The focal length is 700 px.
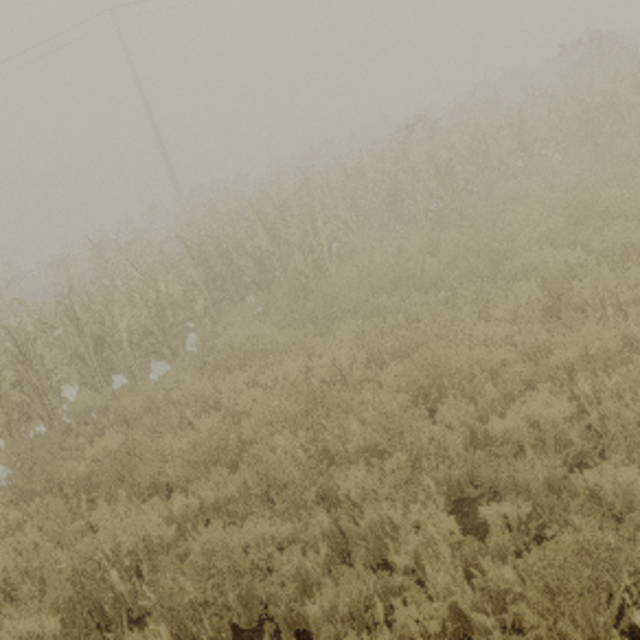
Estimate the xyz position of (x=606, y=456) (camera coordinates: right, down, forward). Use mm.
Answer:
(1903, 868, 5579)

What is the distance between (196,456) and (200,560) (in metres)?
2.01

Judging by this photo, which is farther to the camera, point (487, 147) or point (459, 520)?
point (487, 147)

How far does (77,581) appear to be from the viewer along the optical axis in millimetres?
5826

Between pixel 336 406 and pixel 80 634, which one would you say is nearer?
pixel 80 634

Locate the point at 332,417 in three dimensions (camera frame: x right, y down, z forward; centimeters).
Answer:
(6, 86, 706)

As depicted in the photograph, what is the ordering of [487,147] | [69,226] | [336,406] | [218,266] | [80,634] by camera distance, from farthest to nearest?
[69,226]
[487,147]
[218,266]
[336,406]
[80,634]

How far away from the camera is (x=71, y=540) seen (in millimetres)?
6579

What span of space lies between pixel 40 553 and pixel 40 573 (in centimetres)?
22

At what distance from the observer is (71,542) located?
6583 mm

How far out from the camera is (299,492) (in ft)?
20.0

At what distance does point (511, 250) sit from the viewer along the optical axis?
1086 cm

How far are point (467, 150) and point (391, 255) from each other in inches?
166

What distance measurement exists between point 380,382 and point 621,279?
272cm

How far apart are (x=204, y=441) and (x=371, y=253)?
656cm

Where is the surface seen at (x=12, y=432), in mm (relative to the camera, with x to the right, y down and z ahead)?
(-4041, 1471, 9065)

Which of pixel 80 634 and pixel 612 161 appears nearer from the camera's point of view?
pixel 80 634

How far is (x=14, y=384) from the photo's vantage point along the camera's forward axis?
9853 millimetres

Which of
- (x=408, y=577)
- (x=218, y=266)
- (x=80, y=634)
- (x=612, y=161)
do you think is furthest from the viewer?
(x=612, y=161)

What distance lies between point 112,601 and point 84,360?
19.1ft

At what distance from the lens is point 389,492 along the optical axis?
5747 mm

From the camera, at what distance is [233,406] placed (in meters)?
8.51

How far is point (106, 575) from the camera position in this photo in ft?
18.7
